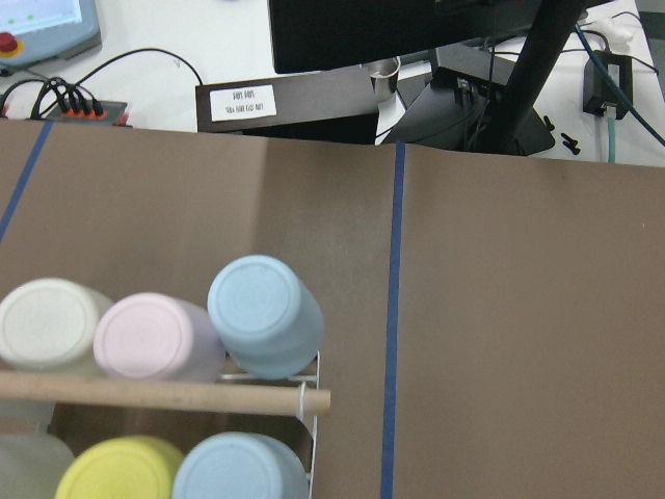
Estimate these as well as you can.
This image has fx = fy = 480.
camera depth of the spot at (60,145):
0.530 m
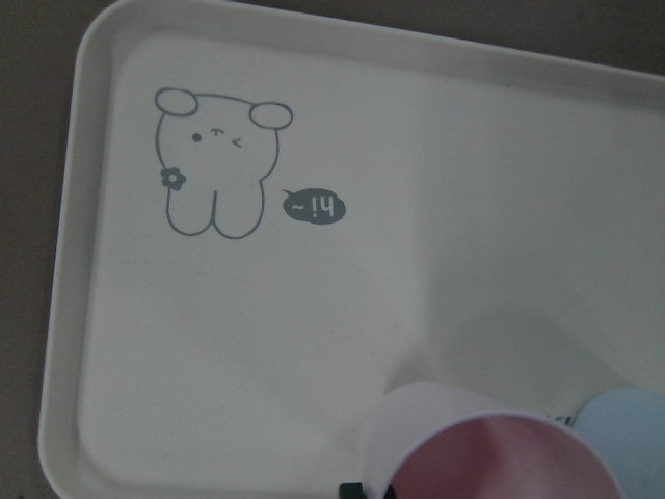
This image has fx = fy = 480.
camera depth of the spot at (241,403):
0.219 m
